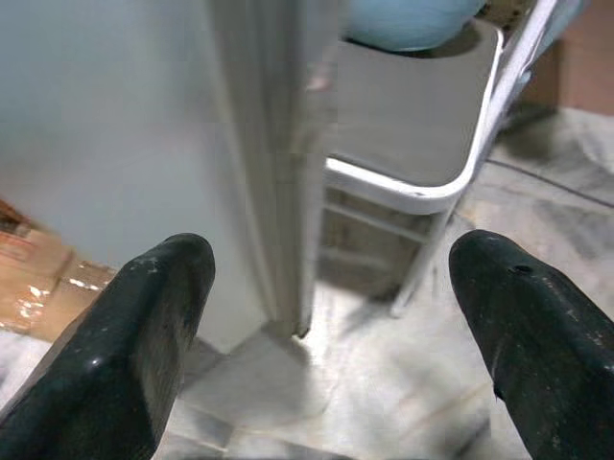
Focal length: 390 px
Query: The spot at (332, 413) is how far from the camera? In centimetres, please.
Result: 71.2 cm.
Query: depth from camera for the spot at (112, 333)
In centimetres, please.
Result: The camera is 6.0 cm from the spot at (112, 333).
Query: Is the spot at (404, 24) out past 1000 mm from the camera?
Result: No.
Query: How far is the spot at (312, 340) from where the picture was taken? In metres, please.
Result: Roughly 0.771 m.
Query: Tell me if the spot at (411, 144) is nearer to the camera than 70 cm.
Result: Yes.
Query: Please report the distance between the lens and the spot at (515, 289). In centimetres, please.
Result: I'd say 7.4 cm.
